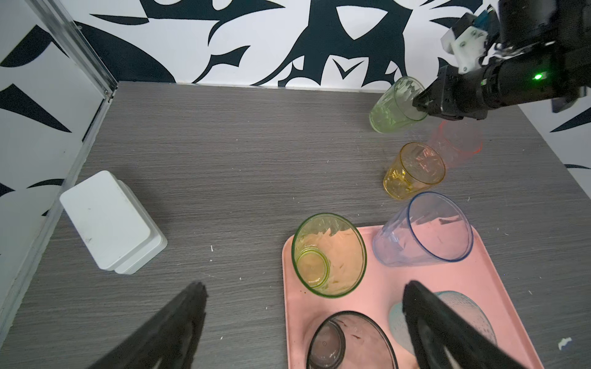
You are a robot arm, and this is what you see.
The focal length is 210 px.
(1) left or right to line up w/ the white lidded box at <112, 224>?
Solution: left
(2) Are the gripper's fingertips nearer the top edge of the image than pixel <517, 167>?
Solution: no
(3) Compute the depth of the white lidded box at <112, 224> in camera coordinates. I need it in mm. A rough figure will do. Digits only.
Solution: 292
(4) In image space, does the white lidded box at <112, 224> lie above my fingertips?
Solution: yes
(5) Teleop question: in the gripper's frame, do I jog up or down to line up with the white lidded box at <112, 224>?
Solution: down
